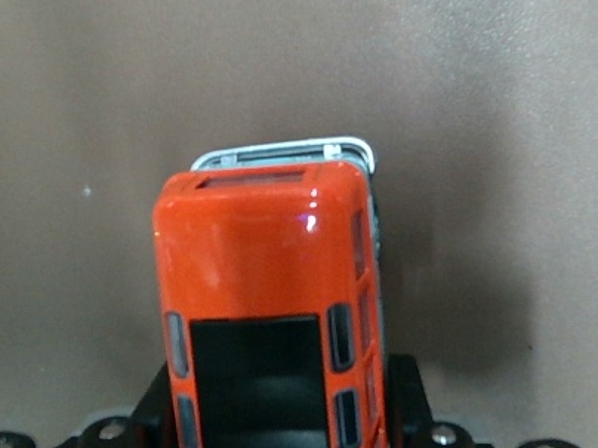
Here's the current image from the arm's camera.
The picture puts point x=583, y=120 at a depth of 145 millimeters.
The distance separating the bus located at x=265, y=308 and point x=219, y=436 is roughly 29 millimeters.
The picture puts the bus located at x=265, y=308 at a depth of 113 millimeters.
Checking point x=151, y=346 against point x=225, y=408, the farther from the camera turns out to be point x=151, y=346.
Between point x=521, y=337 and point x=219, y=436, the nearer to the camera turns out to be point x=219, y=436.
